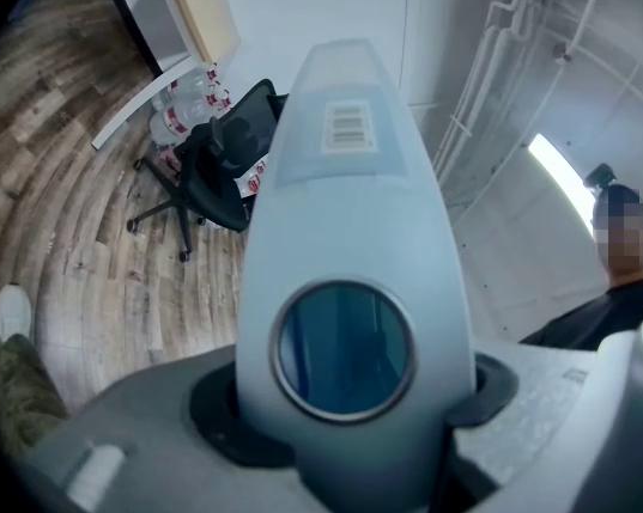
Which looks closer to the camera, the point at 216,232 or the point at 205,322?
the point at 205,322

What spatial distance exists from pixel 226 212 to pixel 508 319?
536.2 cm

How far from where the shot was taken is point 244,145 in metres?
1.270

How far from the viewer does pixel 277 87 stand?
1.390 m

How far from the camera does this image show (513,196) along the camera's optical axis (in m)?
2.075

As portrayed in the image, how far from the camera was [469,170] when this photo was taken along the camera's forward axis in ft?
8.527

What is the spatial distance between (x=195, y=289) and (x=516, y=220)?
15.495ft

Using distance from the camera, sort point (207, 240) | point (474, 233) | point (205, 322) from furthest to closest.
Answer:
point (474, 233), point (207, 240), point (205, 322)

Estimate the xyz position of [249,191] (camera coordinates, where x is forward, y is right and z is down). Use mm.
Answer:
(1687, -718, -623)

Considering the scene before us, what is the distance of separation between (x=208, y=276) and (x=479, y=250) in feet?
16.569

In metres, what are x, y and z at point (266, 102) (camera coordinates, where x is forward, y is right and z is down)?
(1.089, -0.456, -1.143)

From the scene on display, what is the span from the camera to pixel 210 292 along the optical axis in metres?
1.456

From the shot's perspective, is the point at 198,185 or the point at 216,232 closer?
the point at 198,185

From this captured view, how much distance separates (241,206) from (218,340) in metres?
1.065

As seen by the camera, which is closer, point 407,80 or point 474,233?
point 407,80

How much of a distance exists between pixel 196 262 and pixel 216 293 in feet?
1.028

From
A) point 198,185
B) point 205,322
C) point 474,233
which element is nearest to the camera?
point 198,185

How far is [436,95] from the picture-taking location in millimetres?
1629

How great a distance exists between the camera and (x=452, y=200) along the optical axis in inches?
132.92

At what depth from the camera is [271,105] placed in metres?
1.127

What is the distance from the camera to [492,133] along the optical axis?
1724mm

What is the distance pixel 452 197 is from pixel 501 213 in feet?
3.797

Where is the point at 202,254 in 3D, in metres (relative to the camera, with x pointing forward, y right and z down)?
(1.549, -1.087, -0.011)
